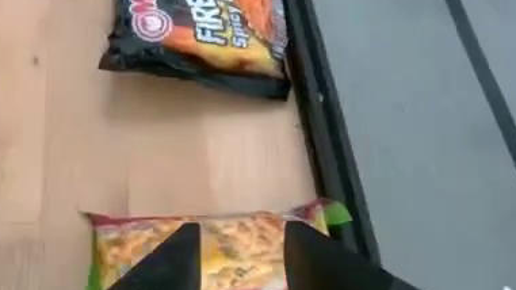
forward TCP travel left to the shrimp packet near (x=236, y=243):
9 cm
